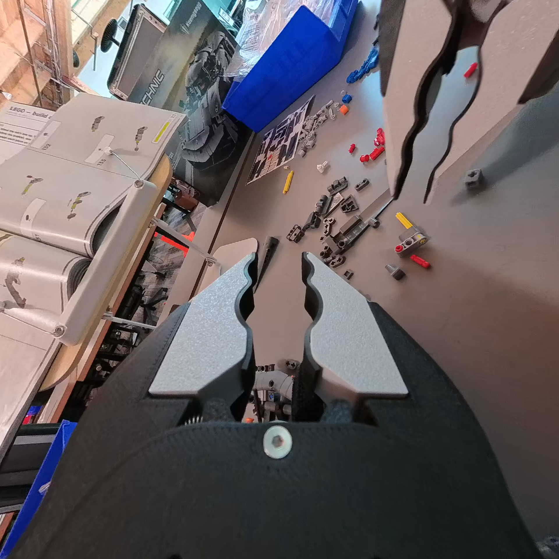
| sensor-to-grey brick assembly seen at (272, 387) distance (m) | 0.199 |
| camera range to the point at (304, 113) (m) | 0.436 |
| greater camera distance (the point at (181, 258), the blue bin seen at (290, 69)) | point at (181, 258) |
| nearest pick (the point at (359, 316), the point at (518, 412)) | point at (359, 316) |
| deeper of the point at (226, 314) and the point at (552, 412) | point at (552, 412) |
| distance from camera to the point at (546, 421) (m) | 0.110 |
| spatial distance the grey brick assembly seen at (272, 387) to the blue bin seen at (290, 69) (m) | 0.555 |
